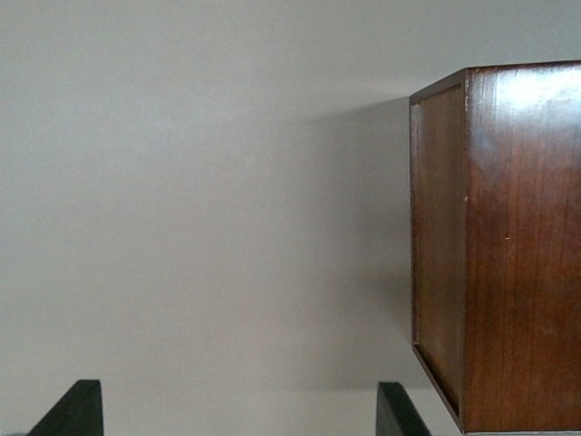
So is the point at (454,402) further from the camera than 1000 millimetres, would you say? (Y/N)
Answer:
N
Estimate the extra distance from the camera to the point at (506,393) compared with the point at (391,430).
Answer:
314 millimetres
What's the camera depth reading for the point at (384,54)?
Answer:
613 millimetres
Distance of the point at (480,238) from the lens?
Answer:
429 millimetres
